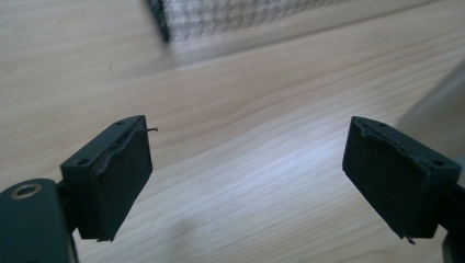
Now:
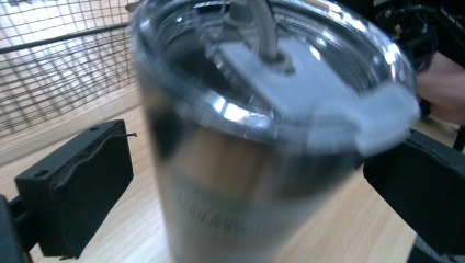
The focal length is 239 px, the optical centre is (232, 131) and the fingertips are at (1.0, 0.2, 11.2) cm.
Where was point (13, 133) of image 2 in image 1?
[209, 35]
